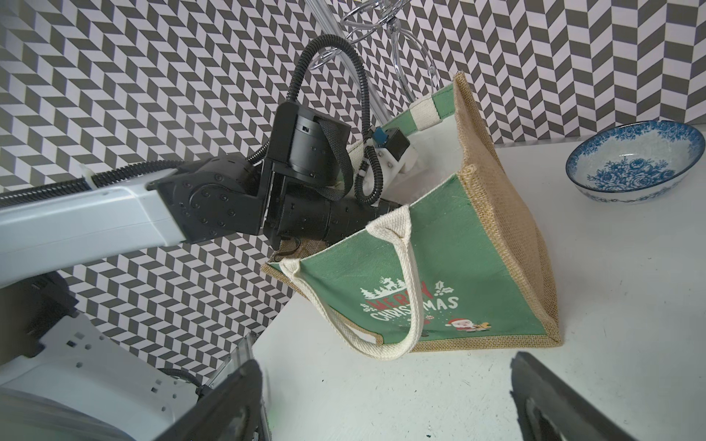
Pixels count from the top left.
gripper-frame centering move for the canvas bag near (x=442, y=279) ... right: 6.5cm, down: 5.2cm
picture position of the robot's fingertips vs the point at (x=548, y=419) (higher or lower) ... higher
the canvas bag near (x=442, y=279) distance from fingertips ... 14.9cm
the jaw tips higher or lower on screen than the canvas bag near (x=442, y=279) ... lower
